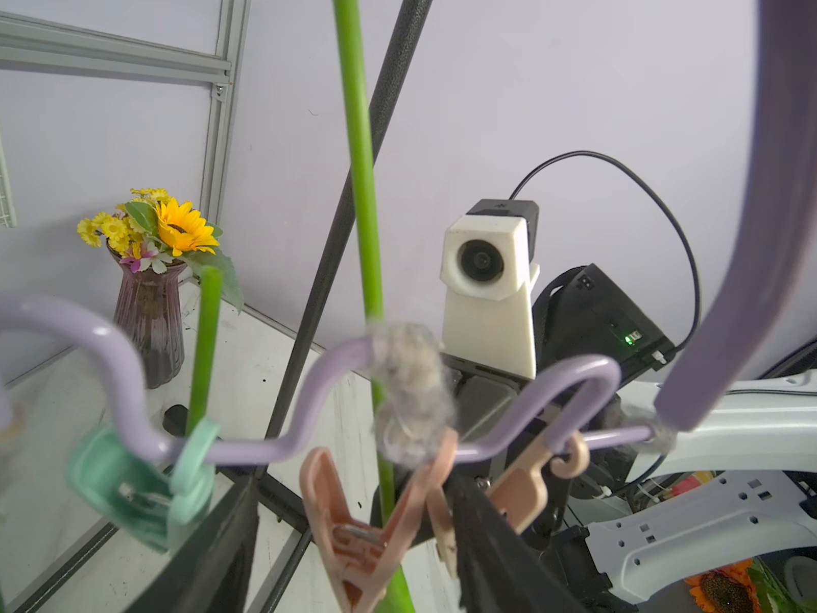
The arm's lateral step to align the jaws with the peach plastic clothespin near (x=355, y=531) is 0.001 m left.
